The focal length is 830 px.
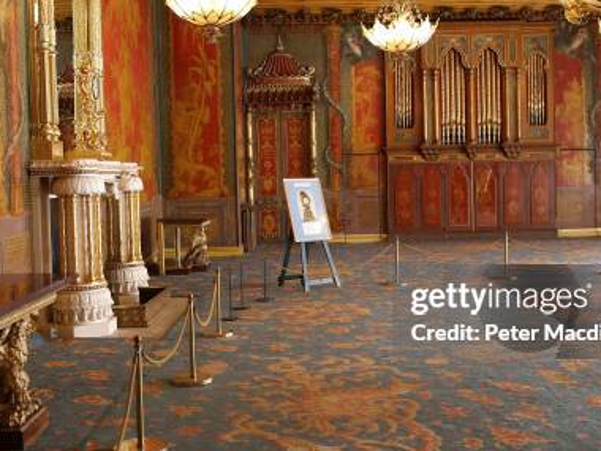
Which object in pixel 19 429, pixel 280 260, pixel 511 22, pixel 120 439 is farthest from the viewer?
pixel 511 22

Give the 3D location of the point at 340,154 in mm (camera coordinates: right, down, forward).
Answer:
(762, -1346, 15698)

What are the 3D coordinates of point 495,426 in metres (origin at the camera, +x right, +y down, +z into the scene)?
(1.04, 1.07, 4.46)

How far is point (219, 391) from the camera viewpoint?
5.27 m

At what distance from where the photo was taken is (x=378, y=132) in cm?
1574

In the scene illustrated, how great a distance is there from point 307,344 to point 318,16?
1001 cm

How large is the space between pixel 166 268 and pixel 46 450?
730 cm

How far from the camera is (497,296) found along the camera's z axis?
8.86 meters

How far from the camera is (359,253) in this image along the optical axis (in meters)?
13.3

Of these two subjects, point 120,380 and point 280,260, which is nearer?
point 120,380

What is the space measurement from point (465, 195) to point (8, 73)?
10733 millimetres

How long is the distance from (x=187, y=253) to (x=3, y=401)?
24.0 ft

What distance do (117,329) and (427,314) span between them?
115 inches

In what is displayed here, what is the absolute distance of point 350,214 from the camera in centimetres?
1576

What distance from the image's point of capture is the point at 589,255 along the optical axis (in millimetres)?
12532

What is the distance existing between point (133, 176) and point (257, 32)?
687 cm

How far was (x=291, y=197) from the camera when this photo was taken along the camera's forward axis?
32.0 feet

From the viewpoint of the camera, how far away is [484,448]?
13.5ft

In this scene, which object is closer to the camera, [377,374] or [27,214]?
[377,374]

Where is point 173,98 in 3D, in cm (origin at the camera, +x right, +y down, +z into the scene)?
(-216, -214, 1406)

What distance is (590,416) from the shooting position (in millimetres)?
4597

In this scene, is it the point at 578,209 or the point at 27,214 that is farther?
the point at 578,209

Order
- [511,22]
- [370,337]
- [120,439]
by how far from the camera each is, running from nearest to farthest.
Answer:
[120,439]
[370,337]
[511,22]
